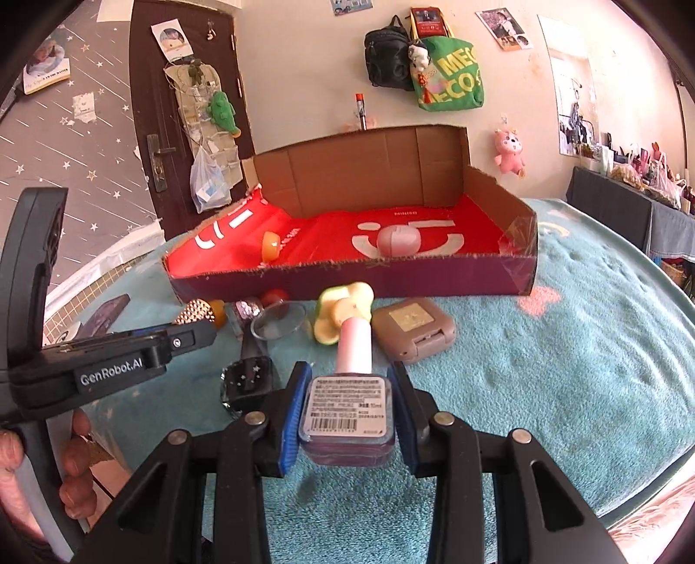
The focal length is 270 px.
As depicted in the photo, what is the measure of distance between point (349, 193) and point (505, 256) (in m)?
0.311

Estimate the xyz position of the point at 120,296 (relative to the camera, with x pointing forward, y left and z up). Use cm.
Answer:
(31.5, 36.9, 0.8)

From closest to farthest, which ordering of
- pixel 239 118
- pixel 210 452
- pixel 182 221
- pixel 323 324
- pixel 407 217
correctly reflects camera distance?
pixel 210 452
pixel 323 324
pixel 407 217
pixel 182 221
pixel 239 118

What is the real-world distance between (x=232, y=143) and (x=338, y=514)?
151.2 centimetres

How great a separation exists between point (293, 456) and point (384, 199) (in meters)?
0.406

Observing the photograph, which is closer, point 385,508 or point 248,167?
point 385,508

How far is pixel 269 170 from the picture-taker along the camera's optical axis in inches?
16.18

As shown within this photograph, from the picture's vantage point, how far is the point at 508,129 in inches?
37.26

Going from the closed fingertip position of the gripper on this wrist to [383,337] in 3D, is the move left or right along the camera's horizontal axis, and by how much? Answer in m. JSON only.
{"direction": "right", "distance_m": 0.021}

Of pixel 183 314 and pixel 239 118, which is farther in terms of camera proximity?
pixel 239 118

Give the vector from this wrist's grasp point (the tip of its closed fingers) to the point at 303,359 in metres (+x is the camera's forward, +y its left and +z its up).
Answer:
(0.045, 0.031, -0.003)

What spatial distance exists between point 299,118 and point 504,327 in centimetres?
150.1

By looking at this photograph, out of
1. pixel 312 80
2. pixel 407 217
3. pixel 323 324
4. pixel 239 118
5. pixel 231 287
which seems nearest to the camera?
pixel 323 324

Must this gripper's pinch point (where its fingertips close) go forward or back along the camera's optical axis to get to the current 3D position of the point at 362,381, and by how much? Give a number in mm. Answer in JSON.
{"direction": "back", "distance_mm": 28}

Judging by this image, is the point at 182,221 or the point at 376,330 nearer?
the point at 376,330

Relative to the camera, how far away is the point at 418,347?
0.149 meters

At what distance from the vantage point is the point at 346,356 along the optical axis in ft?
0.393

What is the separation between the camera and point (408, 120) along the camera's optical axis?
3.550 ft

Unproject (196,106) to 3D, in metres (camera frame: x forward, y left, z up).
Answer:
(0.838, 0.706, 0.909)

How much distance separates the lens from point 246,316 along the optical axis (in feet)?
0.644

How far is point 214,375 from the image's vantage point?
171mm

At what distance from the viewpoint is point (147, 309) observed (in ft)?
0.911

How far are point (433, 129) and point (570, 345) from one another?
349 mm

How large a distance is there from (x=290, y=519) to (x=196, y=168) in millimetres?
1272

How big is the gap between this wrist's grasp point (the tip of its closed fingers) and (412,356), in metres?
0.041

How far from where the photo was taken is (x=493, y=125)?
96.2 cm

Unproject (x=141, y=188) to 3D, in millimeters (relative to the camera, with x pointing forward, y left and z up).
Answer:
(673, 740, 406)
